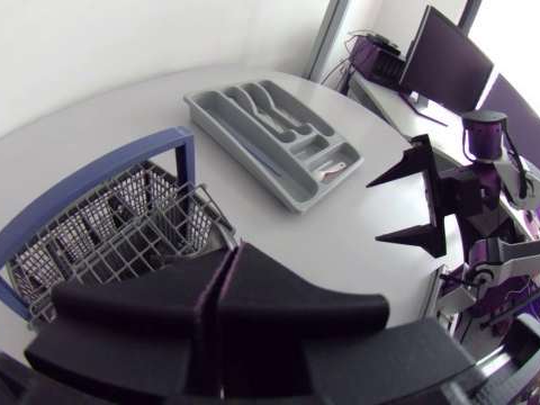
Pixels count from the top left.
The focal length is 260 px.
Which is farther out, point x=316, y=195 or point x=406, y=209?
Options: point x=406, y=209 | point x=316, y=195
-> point x=406, y=209
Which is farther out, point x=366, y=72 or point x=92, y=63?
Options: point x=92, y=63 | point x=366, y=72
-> point x=366, y=72
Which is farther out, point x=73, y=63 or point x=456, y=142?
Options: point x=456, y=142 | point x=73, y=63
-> point x=456, y=142
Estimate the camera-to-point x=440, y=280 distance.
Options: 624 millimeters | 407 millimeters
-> 407 millimeters
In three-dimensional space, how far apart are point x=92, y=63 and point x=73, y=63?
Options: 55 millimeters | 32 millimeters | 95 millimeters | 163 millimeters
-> 55 millimeters
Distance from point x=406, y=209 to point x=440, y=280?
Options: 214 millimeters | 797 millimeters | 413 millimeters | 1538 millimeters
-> 214 millimeters
